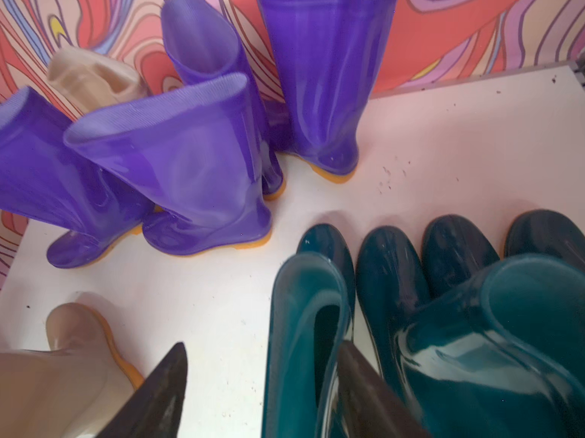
With respect to the fingers, the purple boot near (6,163) is located on the left.
The fingertips would draw level with the purple boot near (6,163) after a forward move of 235 mm.
